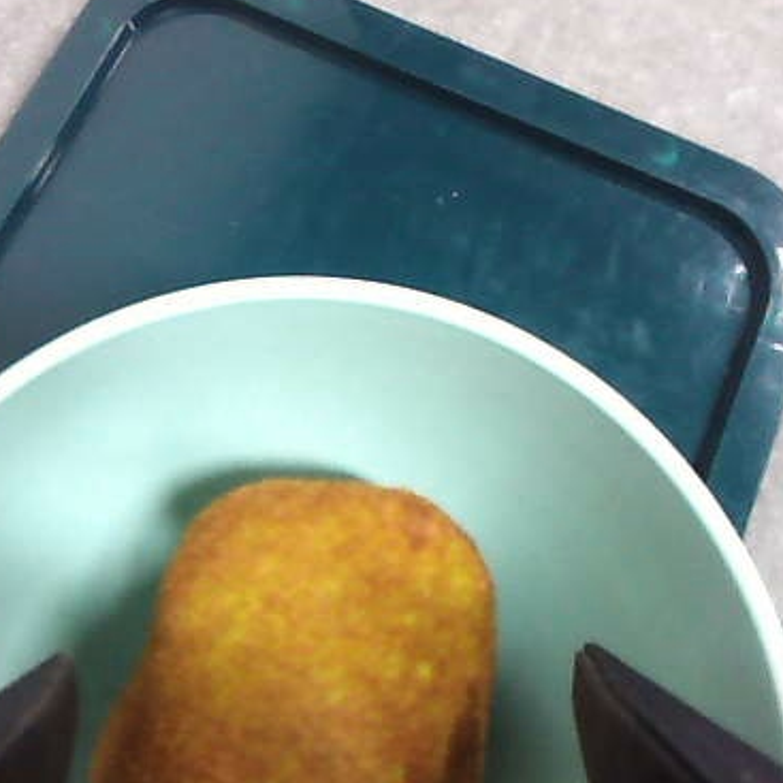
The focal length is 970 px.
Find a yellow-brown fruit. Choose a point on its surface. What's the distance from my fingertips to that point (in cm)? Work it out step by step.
Where the fingertips would meet: pixel (337, 677), depth ~ 12.3 cm
Yellow-brown fruit: pixel (297, 711), depth ~ 12.6 cm
Forward = object depth - fingertip depth = 12.6 - 12.3 = 0.3 cm
Right of the fingertips ~ -0.5 cm
Down from the fingertips ~ 0.5 cm
Distance = sqrt(forward**2 + right**2 + down**2) = sqrt(0.3**2 + (-0.5)**2 + 0.5**2) = 0.8 cm
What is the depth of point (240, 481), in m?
0.165
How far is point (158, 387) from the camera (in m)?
0.143
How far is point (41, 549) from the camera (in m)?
0.150
